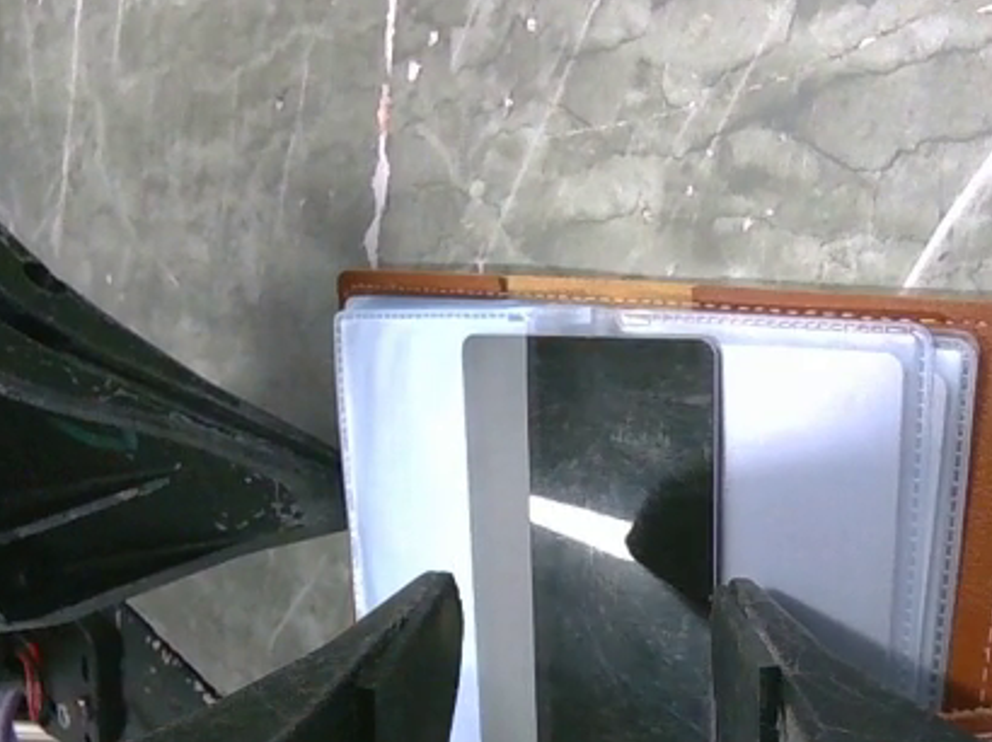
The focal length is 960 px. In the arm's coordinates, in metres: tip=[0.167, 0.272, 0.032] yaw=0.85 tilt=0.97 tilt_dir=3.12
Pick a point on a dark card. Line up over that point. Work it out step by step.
Dark card: pixel (606, 564)
Spot straight below the gripper: (657, 571)
Error right in the image ≈ -0.011 m
Error up in the image ≈ -0.001 m
Image right, in the arm's axes = (cos(yaw), sin(yaw)) = (cos(0.85), sin(0.85)) = (0.660, 0.751)
Image up, in the arm's axes = (-sin(yaw), cos(yaw)) = (-0.751, 0.660)
Move = error right × image right + error up × image up = -0.011 × (0.660, 0.751) + (-0.001) × (-0.751, 0.660) = (-0.007, -0.009) m
Target = tip + move = (0.167, 0.272) + (-0.007, -0.009) = (0.160, 0.263) m
Length of the move = √((-0.007)² + (-0.009)²) = 0.011 m
Lined up already (within 0.02 m)? 0.011 < 0.02, so yes
